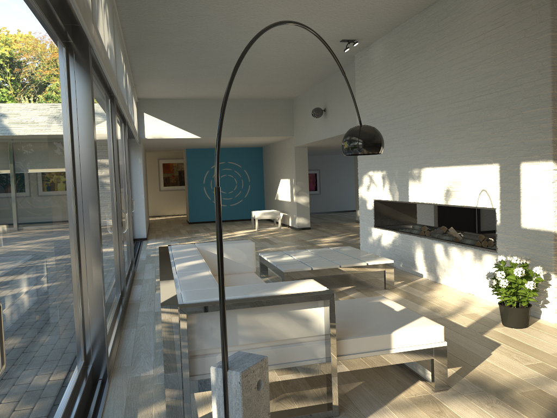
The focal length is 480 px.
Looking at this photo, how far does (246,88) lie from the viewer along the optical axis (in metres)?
9.69

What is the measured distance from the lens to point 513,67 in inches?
161

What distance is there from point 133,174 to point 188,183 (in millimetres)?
3715

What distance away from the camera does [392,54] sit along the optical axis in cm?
615

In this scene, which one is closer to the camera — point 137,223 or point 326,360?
point 326,360

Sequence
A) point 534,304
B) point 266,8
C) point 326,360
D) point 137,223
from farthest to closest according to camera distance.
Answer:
point 137,223, point 266,8, point 534,304, point 326,360

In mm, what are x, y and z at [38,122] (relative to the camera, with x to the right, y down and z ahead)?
(-1056, -352, 2122)

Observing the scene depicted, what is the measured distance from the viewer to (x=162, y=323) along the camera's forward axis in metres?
2.32

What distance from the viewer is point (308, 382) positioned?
2902 millimetres

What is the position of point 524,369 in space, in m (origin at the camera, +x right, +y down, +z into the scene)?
(1.51, 1.03, 2.96)

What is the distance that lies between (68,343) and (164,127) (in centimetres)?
843

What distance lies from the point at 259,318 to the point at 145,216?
8.75 meters

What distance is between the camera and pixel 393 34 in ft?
20.1

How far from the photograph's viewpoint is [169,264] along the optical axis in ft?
11.4

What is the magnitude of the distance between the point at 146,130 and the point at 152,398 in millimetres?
8381

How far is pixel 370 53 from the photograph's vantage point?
6.75 metres

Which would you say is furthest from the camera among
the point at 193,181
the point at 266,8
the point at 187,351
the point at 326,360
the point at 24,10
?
the point at 193,181

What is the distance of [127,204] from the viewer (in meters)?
6.58

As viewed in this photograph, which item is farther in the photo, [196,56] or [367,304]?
[196,56]

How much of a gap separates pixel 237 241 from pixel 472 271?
234 centimetres

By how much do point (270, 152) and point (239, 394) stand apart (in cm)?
1195

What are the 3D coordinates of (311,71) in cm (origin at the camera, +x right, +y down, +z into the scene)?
(57, -226, 828)
